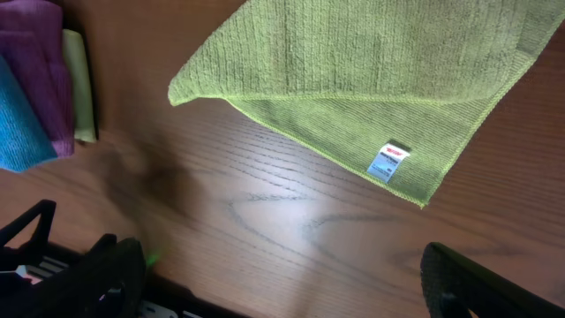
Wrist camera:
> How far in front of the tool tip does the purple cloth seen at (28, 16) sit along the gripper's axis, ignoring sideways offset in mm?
262 mm
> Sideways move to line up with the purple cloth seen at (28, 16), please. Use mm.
268 mm left
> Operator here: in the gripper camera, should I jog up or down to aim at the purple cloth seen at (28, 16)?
up
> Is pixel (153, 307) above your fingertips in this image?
no
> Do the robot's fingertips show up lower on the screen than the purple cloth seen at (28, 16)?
yes
